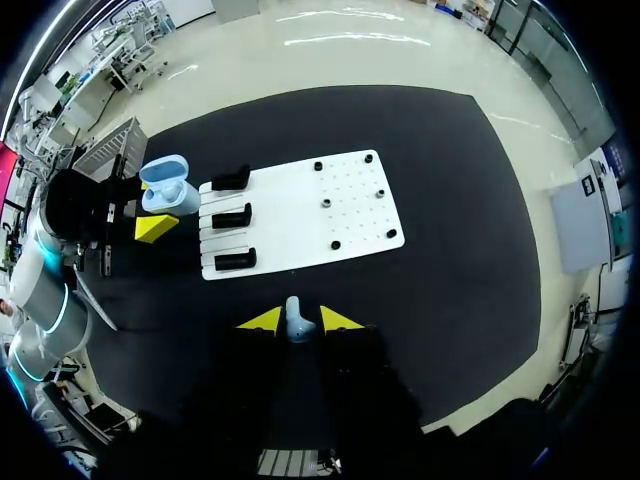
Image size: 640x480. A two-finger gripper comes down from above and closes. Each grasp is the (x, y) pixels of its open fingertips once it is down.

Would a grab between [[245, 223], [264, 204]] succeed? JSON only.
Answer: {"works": false, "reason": "finger_hits_object"}

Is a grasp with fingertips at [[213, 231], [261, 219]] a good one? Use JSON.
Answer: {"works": true}

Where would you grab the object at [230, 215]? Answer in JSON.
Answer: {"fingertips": [[235, 209], [237, 236]]}

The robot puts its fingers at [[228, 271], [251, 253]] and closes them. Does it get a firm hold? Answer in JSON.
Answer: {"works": false, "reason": "too_narrow"}

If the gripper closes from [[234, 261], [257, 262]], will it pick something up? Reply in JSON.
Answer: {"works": false, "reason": "too_narrow"}

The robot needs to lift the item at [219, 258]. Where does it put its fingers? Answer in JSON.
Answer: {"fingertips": [[237, 247], [242, 277]]}

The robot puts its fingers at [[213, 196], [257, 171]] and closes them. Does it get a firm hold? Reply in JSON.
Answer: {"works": true}

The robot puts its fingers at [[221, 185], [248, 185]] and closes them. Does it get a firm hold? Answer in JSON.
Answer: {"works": false, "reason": "too_narrow"}

